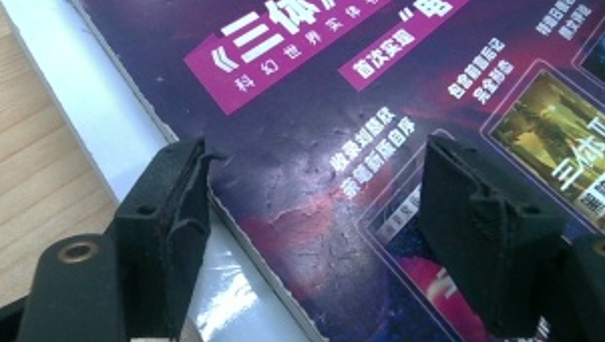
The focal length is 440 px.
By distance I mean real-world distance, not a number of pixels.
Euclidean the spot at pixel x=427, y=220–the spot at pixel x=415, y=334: 2 cm
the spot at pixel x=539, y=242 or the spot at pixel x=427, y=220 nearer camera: the spot at pixel x=539, y=242
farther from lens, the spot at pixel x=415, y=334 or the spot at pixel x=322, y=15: the spot at pixel x=322, y=15
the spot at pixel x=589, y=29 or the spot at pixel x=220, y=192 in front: the spot at pixel x=220, y=192
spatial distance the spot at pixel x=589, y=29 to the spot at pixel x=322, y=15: 9 cm
